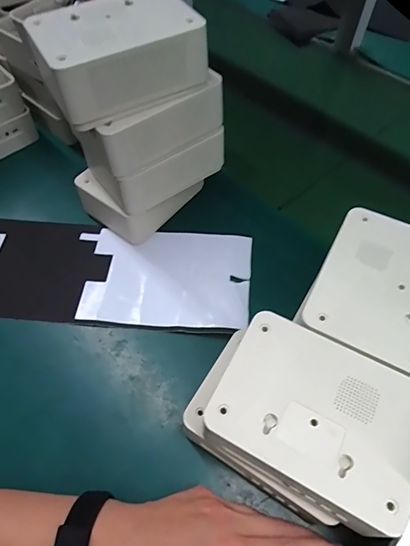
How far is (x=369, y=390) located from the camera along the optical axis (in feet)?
0.886

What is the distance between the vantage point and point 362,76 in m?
0.779

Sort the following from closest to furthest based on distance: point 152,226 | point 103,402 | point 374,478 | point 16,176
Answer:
point 374,478, point 103,402, point 152,226, point 16,176

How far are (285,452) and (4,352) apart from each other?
310mm

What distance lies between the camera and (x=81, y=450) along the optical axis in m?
0.354

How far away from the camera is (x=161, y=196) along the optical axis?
0.433 meters

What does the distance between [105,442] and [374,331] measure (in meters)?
0.261

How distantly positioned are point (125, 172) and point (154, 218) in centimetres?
9.4

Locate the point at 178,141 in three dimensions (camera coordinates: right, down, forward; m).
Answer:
(-0.028, -0.137, 0.390)

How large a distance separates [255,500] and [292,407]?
0.405 ft

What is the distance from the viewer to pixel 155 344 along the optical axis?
0.403 metres

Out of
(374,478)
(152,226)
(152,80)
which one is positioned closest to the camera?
(374,478)

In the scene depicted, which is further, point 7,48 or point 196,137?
point 7,48

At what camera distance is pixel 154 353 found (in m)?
0.399

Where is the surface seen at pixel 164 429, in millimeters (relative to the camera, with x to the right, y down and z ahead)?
(-39, 150, 360)

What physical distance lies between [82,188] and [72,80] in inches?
6.94

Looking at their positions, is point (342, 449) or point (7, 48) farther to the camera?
point (7, 48)

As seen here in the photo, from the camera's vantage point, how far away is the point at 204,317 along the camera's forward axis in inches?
16.36

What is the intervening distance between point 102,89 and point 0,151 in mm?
323

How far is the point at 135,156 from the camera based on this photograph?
1.193ft

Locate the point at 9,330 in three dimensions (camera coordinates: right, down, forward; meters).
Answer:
(-0.218, 0.064, 0.415)

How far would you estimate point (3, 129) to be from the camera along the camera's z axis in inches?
20.87

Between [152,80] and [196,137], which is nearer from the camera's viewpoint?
[152,80]
